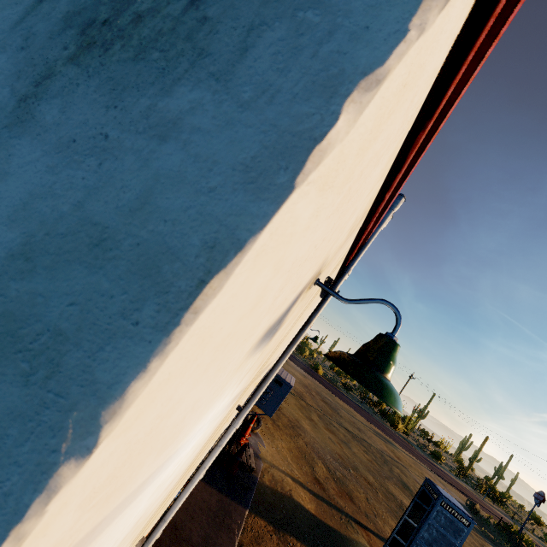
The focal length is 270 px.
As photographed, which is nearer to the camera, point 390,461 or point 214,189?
point 214,189

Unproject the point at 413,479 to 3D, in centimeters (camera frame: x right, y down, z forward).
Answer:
(996, 1466, 1950)

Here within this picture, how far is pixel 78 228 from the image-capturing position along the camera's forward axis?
1.45 feet

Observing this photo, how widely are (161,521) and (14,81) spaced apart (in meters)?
2.87

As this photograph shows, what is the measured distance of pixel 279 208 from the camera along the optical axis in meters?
0.41

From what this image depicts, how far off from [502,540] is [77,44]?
112 ft

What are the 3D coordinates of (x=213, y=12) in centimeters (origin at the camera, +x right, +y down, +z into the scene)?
(-11, -49, 51)

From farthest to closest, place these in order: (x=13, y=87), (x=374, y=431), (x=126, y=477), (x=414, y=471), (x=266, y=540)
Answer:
(x=374, y=431), (x=414, y=471), (x=266, y=540), (x=126, y=477), (x=13, y=87)

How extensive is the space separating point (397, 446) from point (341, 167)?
114 ft

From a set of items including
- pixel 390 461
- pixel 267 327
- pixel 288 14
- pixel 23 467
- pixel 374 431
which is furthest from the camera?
pixel 374 431

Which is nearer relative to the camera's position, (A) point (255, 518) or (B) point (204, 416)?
(B) point (204, 416)

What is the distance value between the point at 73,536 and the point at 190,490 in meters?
2.04

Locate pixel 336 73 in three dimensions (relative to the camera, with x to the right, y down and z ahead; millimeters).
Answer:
(103, -328, 449)

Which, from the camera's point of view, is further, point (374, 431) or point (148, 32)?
point (374, 431)

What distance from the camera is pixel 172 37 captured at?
1.67 ft

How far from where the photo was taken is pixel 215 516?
5434 millimetres

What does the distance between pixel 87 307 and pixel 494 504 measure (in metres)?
57.6

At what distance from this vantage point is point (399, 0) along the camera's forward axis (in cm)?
47

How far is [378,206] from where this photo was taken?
5.36 ft

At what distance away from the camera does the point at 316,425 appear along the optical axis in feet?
53.9

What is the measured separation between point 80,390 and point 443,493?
10.7 m

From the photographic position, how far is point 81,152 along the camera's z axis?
474 millimetres

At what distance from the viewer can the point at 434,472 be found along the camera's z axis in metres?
27.8
